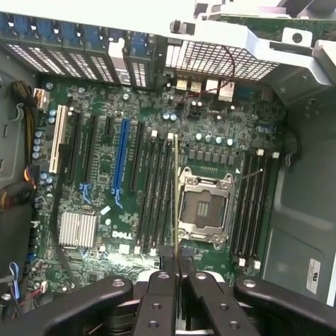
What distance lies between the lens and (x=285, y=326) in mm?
91

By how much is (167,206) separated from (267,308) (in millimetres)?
274

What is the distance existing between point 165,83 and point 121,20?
0.15m

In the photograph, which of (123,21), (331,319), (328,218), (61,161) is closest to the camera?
(331,319)

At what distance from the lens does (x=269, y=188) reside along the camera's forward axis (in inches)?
14.69

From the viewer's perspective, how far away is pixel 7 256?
0.940ft

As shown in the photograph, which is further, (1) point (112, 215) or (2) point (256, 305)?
(1) point (112, 215)

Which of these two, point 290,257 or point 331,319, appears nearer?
point 331,319

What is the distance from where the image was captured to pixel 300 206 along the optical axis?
12.39 inches

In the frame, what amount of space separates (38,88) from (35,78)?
0.01m

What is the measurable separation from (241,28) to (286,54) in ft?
0.16

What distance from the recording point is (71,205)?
0.36 metres

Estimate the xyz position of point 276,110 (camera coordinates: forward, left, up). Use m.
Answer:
(0.372, -0.144, 0.077)

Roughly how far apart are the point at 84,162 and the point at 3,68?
0.454 feet

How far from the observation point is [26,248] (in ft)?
1.08

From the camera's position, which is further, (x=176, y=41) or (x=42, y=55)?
(x=42, y=55)

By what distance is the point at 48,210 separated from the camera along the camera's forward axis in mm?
360

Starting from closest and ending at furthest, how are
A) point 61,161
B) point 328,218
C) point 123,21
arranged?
point 123,21
point 328,218
point 61,161

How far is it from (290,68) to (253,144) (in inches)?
4.81

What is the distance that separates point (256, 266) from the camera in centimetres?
35.7

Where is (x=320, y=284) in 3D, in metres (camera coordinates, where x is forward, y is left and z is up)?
(0.256, -0.139, -0.107)

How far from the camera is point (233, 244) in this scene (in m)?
0.37

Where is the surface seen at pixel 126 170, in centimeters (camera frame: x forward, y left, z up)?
(36.3, 5.5, -0.3)
